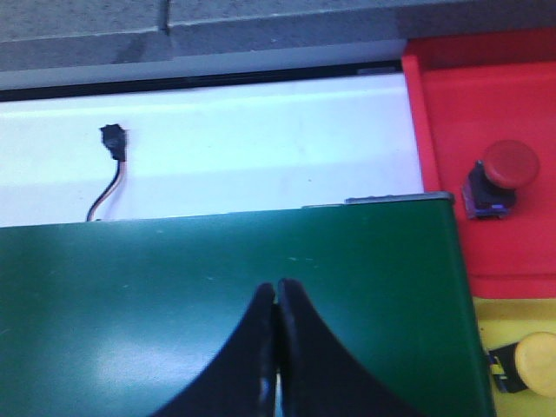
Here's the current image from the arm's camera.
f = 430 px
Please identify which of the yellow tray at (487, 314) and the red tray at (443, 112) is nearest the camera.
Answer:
The yellow tray
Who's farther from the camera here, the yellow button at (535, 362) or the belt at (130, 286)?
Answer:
The belt
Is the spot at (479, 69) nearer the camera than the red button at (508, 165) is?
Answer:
No
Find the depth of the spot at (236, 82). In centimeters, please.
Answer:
About 45.7 cm
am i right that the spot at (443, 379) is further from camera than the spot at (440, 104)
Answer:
No
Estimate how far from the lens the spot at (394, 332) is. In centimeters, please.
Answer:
About 27.9 cm
